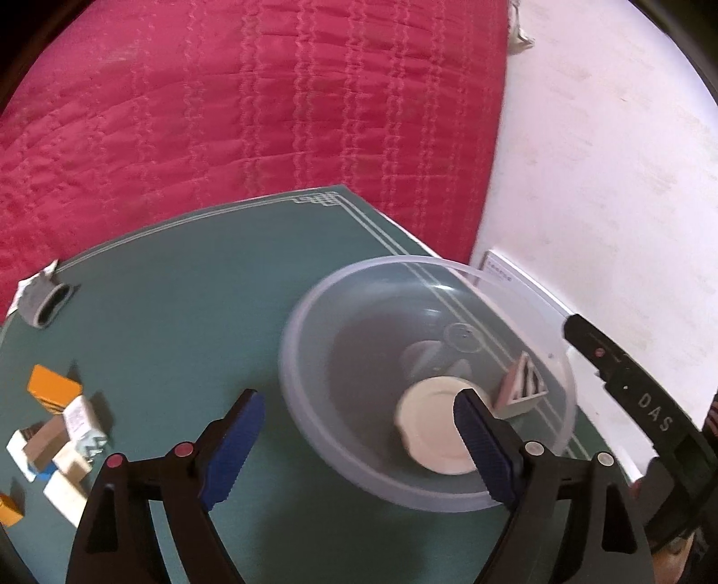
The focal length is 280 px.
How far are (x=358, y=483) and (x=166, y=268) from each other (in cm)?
33.0

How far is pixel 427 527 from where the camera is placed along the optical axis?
0.124 metres

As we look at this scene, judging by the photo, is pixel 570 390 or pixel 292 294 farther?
pixel 292 294

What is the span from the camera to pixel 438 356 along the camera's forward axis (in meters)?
0.219

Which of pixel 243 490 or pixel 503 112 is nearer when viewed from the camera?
pixel 243 490

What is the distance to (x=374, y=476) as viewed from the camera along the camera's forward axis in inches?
4.63

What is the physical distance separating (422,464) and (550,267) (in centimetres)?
76.6

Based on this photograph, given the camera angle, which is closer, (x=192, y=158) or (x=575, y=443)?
(x=575, y=443)

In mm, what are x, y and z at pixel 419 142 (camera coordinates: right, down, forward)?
(136, -402, 542)

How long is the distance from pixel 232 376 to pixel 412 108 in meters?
0.616

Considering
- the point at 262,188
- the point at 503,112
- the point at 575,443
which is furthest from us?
the point at 503,112

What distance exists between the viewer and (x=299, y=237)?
0.351m

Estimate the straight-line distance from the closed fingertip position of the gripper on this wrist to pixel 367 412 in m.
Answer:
0.060

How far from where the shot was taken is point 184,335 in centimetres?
21.5

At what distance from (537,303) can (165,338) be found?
870 mm

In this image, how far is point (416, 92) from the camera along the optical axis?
1.487 ft

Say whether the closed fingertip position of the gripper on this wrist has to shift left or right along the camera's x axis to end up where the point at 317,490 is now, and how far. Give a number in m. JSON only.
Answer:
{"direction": "left", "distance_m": 0.025}

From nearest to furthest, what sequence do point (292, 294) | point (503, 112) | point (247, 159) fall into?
point (292, 294) < point (247, 159) < point (503, 112)

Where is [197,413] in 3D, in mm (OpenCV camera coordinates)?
(-118, 70, 165)

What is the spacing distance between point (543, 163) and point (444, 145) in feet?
0.973

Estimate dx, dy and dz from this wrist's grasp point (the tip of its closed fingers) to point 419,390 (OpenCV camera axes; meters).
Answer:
(0.038, 0.013, 0.041)

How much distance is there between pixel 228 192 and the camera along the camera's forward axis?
0.438 m

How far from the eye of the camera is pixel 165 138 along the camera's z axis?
1.024 ft

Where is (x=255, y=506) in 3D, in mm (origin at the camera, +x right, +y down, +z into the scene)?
(-62, 112, 126)

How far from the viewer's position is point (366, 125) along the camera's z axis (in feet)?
1.549

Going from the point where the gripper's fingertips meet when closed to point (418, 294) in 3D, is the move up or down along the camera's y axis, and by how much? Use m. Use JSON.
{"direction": "up", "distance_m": 0.056}

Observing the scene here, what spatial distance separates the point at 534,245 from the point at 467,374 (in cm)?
68.9
